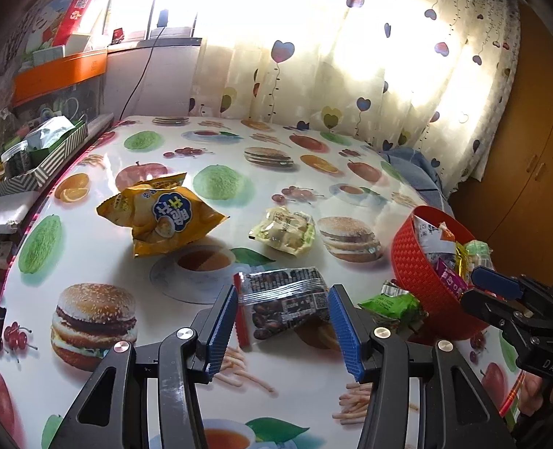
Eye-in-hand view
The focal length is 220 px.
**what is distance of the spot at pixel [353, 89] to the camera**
About 523mm from the camera.

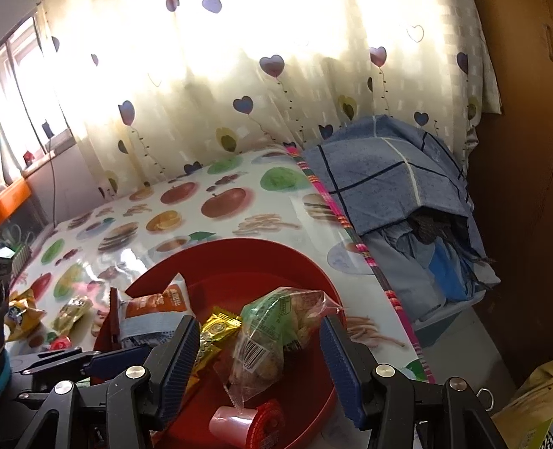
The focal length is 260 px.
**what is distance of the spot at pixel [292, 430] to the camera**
About 134mm from the camera.

